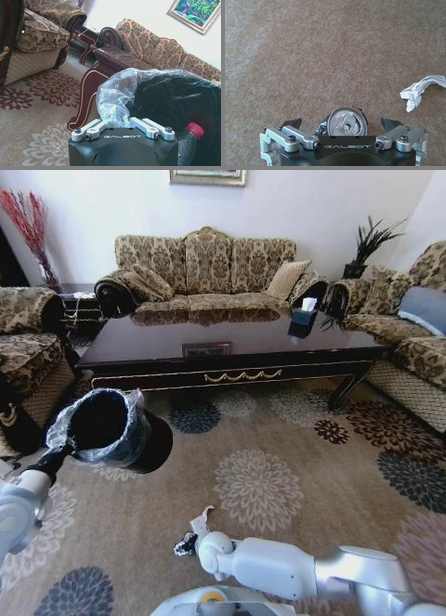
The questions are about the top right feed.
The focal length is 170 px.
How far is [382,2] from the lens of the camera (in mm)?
350

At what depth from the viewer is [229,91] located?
29.9 centimetres

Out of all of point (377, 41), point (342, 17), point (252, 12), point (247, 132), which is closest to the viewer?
point (247, 132)

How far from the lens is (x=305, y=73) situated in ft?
0.984

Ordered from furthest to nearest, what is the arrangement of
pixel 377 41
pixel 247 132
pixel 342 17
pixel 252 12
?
pixel 252 12, pixel 342 17, pixel 377 41, pixel 247 132

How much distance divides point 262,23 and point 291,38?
83mm

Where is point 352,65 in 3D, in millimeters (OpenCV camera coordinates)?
(31, -32, 298)

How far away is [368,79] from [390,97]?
4.6cm

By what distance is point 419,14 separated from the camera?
0.330m

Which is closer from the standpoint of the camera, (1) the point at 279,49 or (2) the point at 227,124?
(2) the point at 227,124

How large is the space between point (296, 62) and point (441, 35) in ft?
0.887

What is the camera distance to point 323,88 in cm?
28.4

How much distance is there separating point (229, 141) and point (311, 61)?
188 millimetres

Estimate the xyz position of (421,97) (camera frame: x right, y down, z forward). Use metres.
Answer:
(0.135, 0.023, 0.262)

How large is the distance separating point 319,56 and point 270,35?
119mm

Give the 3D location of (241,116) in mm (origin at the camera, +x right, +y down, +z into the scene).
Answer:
(-158, 57, 277)

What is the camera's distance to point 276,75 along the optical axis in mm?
303

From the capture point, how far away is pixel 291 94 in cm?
28.6

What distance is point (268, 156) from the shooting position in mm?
168

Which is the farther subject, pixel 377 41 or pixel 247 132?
pixel 377 41

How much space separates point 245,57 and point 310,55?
13.0cm

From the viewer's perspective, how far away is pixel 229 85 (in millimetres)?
305

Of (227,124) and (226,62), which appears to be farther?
(226,62)
